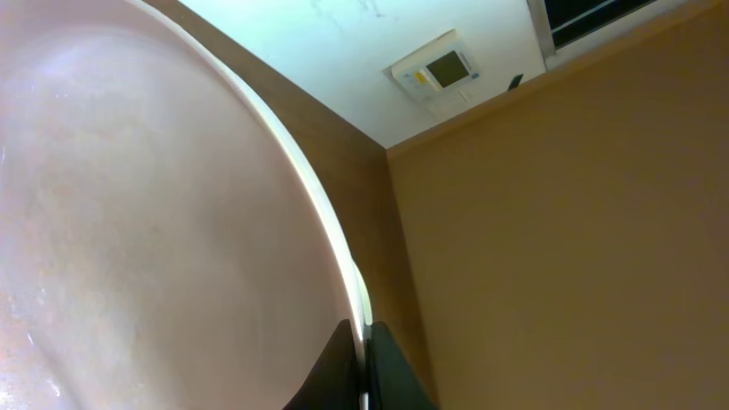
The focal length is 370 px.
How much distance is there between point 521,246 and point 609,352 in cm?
20.6

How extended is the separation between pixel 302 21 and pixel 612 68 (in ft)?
1.799

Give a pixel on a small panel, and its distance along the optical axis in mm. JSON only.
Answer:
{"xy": [439, 72], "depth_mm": 640}

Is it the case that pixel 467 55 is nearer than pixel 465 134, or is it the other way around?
pixel 467 55

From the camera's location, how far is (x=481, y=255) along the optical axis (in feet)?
2.293

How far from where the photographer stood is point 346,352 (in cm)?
7.5

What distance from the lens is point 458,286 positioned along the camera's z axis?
2.322 ft

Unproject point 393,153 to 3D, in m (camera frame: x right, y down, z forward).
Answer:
(0.075, -0.116, 0.853)

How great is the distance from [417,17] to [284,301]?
1.782ft

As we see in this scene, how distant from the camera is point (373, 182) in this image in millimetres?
757

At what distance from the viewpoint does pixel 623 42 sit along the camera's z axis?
65.6 cm

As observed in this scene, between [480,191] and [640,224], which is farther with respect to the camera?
[480,191]

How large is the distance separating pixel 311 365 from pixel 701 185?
0.697 metres

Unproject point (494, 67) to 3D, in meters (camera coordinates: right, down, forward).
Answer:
(0.243, -0.247, 0.669)

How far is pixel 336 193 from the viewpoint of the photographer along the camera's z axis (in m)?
0.623

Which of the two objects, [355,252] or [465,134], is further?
[465,134]

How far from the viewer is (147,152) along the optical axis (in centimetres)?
11.5

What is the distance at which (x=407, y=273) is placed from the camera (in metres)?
0.736

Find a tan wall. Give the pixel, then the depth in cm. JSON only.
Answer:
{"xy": [571, 251], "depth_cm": 62.4}
